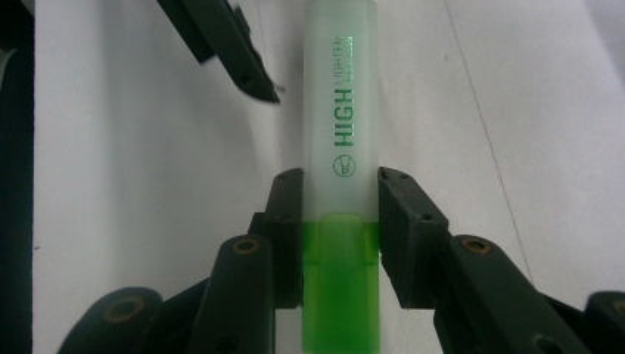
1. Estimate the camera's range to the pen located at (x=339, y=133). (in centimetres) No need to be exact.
9 cm
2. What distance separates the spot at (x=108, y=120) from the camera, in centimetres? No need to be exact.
14 cm
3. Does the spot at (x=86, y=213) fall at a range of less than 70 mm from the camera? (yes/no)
no
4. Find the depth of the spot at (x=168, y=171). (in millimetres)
139 mm
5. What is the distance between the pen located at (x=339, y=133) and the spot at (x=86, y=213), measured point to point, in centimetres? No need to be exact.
12 cm
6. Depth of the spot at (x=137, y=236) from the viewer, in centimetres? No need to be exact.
13 cm
